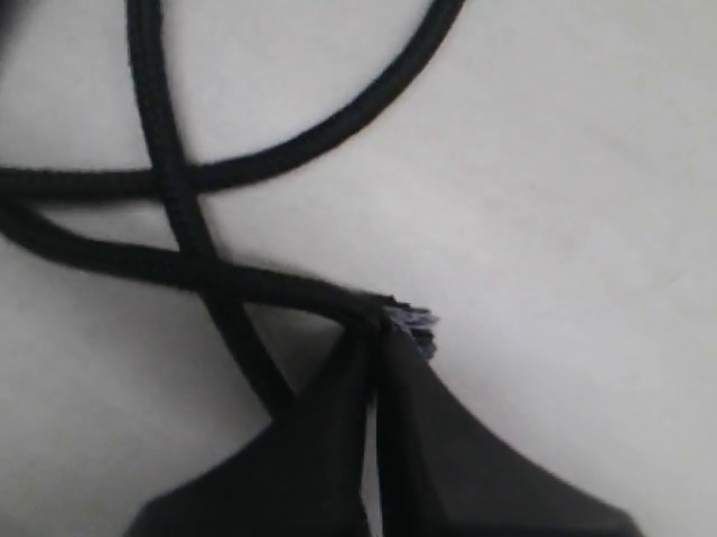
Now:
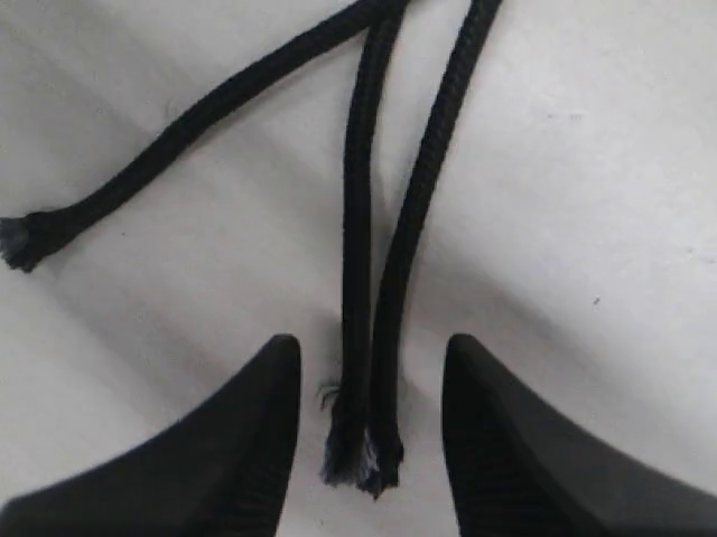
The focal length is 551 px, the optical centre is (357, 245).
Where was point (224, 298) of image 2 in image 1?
out of view
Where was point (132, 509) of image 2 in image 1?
on the gripper
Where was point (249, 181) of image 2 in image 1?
out of view
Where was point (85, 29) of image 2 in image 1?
out of view
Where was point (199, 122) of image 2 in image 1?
out of view
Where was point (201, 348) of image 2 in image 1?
out of view
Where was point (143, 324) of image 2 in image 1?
out of view
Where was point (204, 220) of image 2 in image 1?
out of view
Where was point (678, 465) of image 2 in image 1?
out of view
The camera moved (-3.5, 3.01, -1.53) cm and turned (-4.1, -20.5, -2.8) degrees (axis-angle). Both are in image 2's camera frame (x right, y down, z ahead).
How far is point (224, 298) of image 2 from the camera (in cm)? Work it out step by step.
Same point in image 1: out of view, so can't triangulate
Depth by eye ≈ 16.3 cm
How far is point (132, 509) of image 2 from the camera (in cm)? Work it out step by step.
Same point in image 1: it moves with the camera, so can't triangulate
Depth by eye ≈ 5.4 cm
